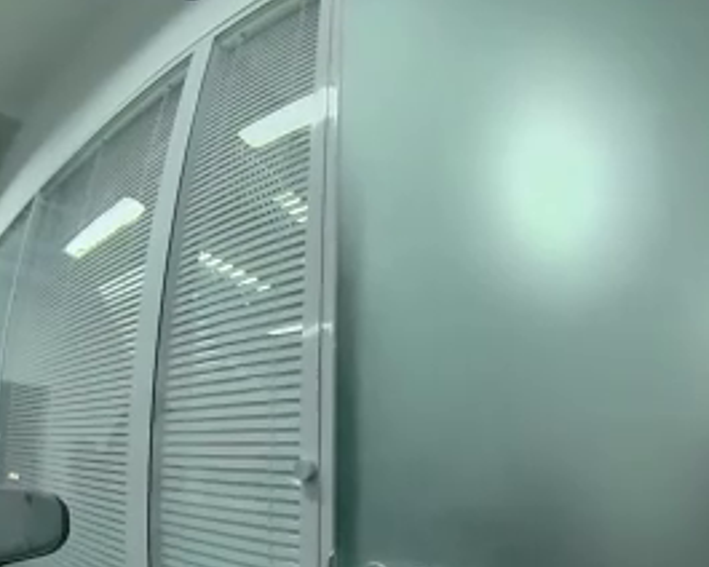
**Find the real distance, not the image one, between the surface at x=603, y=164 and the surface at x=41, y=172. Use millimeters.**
I'd say 2227 millimeters.

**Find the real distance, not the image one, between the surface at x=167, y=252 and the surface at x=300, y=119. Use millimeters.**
I'd say 395 millimeters.

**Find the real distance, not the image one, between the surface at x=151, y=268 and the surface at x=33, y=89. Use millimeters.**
I'd say 2979 millimeters.

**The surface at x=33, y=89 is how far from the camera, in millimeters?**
The depth is 2586 millimeters.

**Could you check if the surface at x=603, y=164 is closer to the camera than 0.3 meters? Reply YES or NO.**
NO

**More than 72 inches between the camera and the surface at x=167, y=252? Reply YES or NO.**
NO

